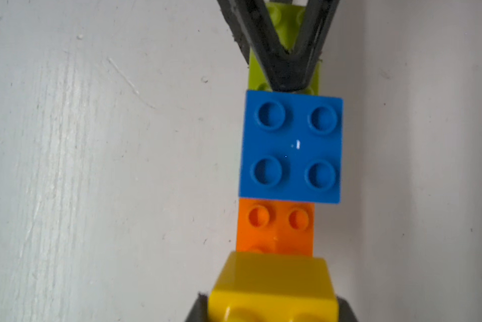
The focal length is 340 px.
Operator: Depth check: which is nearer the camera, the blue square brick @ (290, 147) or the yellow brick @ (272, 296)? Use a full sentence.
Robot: Between the yellow brick @ (272, 296) and the blue square brick @ (290, 147), the nearer to the camera turns out to be the yellow brick.
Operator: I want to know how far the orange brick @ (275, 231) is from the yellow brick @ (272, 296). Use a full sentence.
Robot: Going straight from the orange brick @ (275, 231) to the yellow brick @ (272, 296) covers 3.1 cm.
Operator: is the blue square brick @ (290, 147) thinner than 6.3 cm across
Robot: Yes.
